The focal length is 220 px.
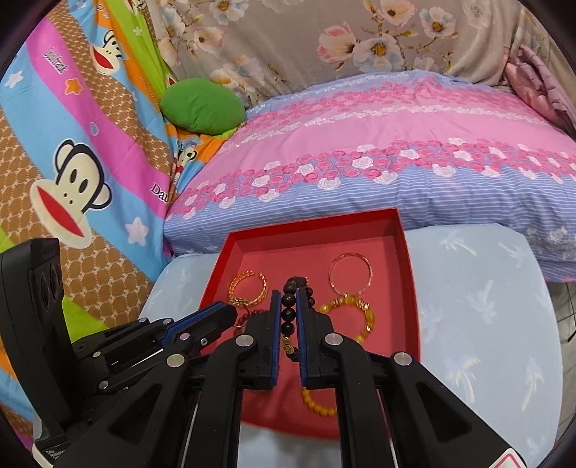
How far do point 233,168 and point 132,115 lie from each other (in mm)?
346

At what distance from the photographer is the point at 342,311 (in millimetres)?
237

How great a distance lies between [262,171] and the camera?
452 millimetres

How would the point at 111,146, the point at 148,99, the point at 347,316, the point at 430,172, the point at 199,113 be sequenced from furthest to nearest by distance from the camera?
the point at 199,113, the point at 148,99, the point at 111,146, the point at 430,172, the point at 347,316

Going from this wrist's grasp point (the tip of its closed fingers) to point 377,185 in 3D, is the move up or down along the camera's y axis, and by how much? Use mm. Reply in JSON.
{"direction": "up", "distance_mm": 119}

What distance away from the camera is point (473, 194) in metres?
0.235

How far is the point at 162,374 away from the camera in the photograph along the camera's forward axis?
0.182 ft

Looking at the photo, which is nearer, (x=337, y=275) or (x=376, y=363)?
(x=376, y=363)

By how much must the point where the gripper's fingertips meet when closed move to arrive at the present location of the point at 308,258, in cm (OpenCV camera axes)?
(2.6, -1.4, 17.6)

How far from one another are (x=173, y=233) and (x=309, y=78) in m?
0.863

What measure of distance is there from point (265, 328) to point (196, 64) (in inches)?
42.80

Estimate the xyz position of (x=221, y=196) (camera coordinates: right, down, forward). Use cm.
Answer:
(-14.0, -9.5, 44.5)

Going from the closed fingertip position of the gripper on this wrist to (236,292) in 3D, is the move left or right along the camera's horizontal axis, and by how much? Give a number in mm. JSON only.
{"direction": "left", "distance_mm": 77}

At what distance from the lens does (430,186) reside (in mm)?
266

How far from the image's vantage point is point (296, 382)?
7.85 inches

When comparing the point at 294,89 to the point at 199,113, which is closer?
the point at 199,113

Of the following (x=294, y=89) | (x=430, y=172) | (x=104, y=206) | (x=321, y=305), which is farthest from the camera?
(x=294, y=89)

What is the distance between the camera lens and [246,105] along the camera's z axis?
0.893 metres

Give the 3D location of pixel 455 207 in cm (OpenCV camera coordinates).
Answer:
(23.9, -5.0, 25.3)

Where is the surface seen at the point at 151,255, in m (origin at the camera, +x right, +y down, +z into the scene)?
(-0.302, 0.029, 0.422)

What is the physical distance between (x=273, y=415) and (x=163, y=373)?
0.185 m

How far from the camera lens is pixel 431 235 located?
0.827 feet

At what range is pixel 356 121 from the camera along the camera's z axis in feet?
1.584

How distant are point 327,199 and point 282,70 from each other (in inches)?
32.94

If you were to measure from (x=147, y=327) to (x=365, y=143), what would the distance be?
1.475 feet

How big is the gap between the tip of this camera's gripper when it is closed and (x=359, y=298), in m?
0.135

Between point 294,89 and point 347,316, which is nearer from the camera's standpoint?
point 347,316
